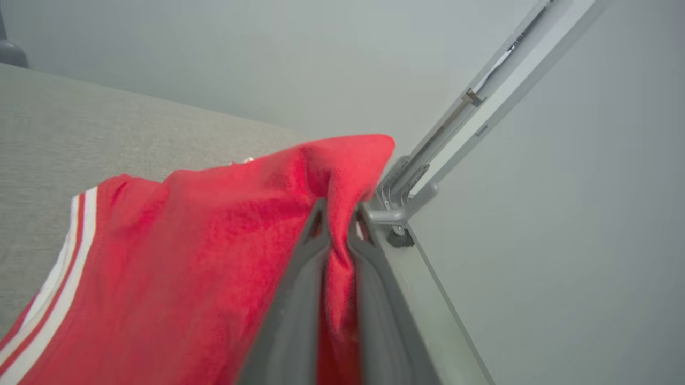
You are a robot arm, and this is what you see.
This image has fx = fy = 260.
Ranking the spot at <474, 246> and the spot at <588, 115> by depth, the farther comes out as the spot at <474, 246>.
Seen from the camera, the spot at <96, 177> lies at a depth of 20.7cm.
Measured point to point, the spot at <444, 236> and the spot at <203, 90> are 71.7cm apart.
The range from the camera to the spot at <203, 90> is 57.4cm.
The camera is separated from the spot at <444, 236> by 74.0cm.
